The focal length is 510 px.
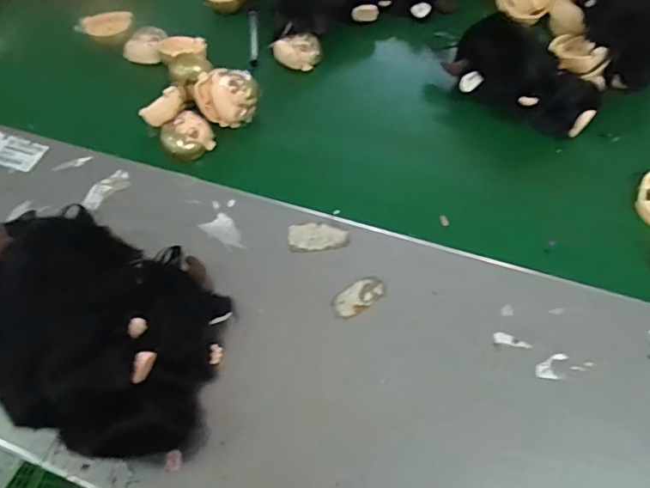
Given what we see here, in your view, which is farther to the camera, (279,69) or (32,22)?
(32,22)

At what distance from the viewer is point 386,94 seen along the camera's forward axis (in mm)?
542

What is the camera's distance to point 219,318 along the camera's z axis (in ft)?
1.187

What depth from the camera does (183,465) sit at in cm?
32.9

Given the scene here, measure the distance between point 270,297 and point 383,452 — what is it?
5.23 inches

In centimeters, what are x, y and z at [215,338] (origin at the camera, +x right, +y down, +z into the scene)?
(-7.6, 6.7, 35.8)

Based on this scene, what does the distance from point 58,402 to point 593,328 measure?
347 millimetres

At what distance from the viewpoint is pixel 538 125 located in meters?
0.452

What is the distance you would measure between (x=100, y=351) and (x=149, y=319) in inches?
1.55

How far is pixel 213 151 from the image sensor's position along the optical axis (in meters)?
0.494

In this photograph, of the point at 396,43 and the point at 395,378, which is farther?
the point at 396,43

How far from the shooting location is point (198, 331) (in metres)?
0.353

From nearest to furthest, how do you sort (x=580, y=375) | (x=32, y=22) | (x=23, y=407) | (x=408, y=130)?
1. (x=23, y=407)
2. (x=580, y=375)
3. (x=408, y=130)
4. (x=32, y=22)

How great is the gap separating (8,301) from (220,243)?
149 millimetres

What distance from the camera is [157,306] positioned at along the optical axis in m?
0.345

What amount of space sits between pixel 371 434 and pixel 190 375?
0.125 metres

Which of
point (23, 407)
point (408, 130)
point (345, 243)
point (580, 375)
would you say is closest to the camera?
point (23, 407)

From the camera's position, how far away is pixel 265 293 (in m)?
0.382

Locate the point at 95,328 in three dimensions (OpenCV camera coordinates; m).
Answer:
(-0.141, 0.052, 0.313)

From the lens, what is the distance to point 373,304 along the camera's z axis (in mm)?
373

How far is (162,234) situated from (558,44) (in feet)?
1.380

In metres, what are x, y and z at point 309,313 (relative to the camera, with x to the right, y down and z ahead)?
(-0.011, 0.050, 0.373)

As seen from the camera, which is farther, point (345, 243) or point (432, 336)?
point (345, 243)
